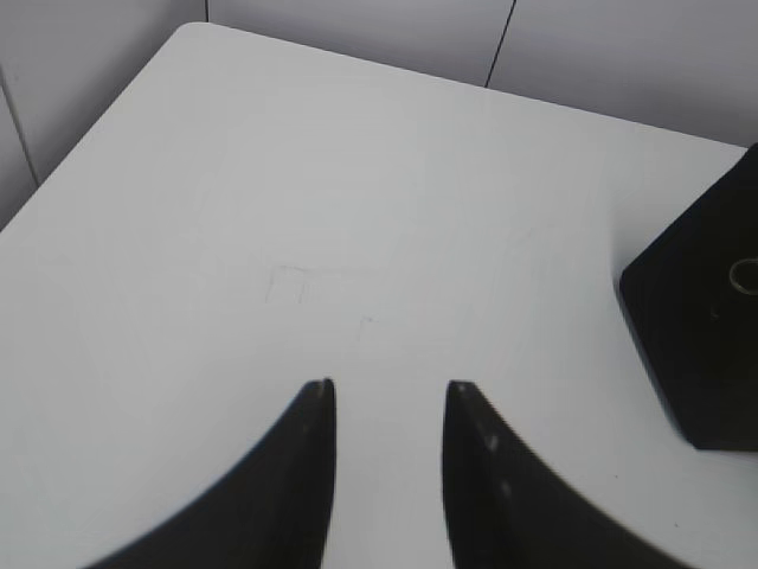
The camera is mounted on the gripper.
Operator: Is the bag at <698, 345> located on the left relative to the gripper in this image?
Robot: no
Operator: How far must I push the gripper forward so the fingertips line up with the bag at <698, 345>?
Robot: 22.7 centimeters
